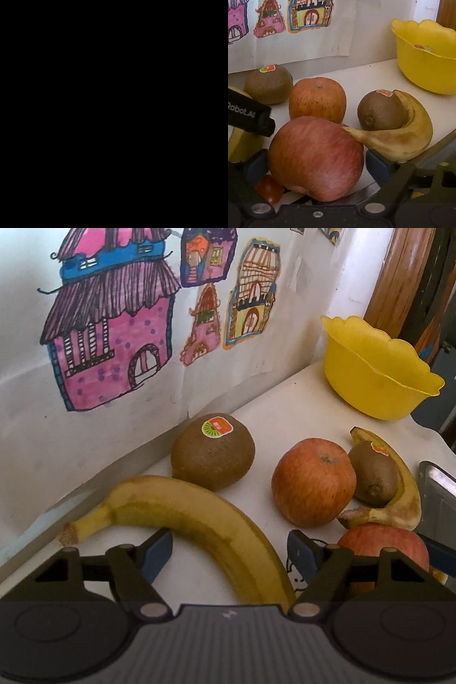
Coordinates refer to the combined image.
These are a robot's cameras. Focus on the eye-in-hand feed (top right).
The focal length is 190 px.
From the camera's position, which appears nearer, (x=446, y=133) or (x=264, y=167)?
(x=264, y=167)

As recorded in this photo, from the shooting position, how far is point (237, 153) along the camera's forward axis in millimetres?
144

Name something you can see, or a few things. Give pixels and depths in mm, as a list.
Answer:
- yellow bowl [438, 61]: 275 mm
- cherry tomato [269, 189]: 131 mm
- big red apple [316, 158]: 105 mm

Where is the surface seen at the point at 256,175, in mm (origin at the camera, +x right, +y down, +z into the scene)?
(-48, 36, 100)

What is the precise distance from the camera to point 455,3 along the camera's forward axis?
34.5 centimetres

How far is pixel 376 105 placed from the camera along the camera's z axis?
0.686 ft

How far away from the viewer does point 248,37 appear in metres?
0.222

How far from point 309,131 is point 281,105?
152 millimetres

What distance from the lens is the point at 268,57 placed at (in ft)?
0.851

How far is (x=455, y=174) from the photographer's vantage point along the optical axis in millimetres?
77

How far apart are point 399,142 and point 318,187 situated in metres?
0.102

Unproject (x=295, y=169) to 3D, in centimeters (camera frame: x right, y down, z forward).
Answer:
(-2.5, 3.1, 10.5)

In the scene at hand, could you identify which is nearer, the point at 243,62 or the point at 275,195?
the point at 275,195

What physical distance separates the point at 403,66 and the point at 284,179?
1.038 feet

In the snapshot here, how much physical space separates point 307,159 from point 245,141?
0.269 ft

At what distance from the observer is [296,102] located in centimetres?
19.1

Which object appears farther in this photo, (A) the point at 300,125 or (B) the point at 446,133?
(B) the point at 446,133

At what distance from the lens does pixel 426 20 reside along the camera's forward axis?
1.318 feet
